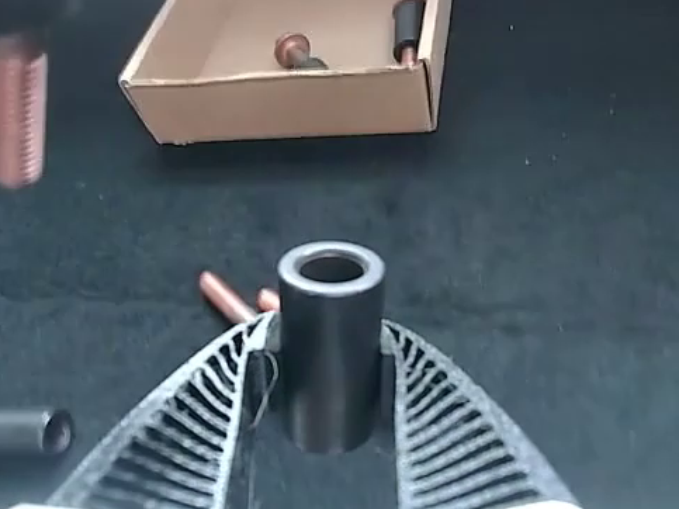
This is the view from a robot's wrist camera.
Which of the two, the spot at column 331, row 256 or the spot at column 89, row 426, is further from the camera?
The spot at column 89, row 426

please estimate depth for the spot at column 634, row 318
23.4cm

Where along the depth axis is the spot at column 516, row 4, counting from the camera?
38.6cm

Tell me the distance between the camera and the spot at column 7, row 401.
28.2cm

